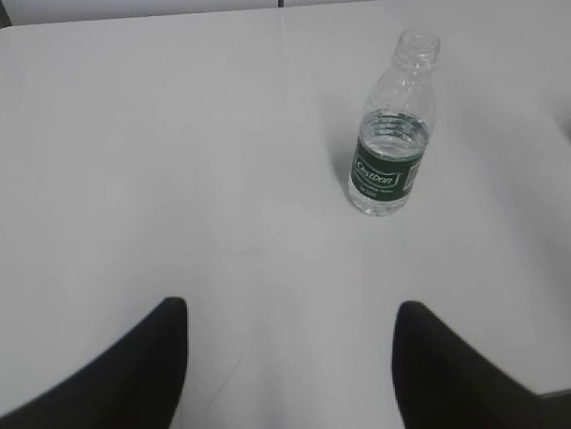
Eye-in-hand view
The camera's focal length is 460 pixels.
camera to the spot at pixel (304, 192) distance pls
Give it in meters. 0.455
camera to the spot at pixel (215, 6) distance pls
Give it in meters. 0.684
camera to the spot at pixel (373, 244) distance pls
Give it in meters. 0.418
camera to the spot at pixel (118, 117) distance pls
Give it in meters. 0.520
camera to the spot at pixel (555, 258) distance pls
Give it in meters. 0.410
